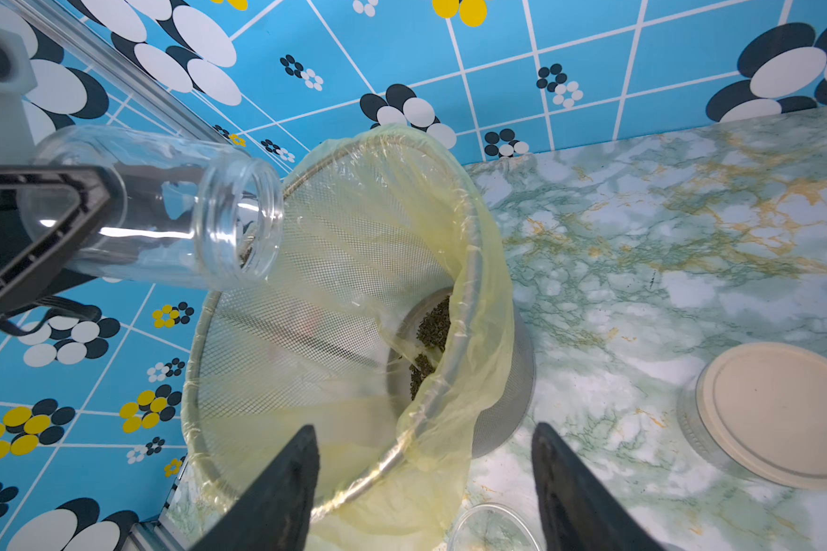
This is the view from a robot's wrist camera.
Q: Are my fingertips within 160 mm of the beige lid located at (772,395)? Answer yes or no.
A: no
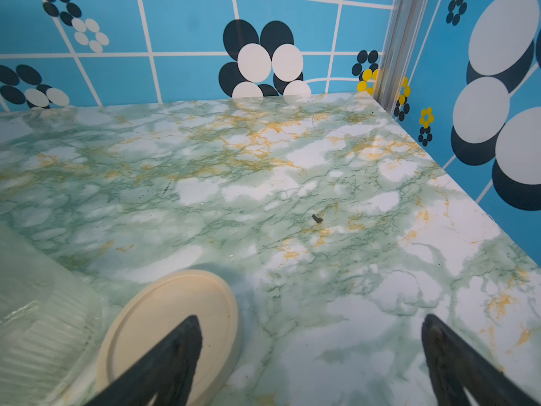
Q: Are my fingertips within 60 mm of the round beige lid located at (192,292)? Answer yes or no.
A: no
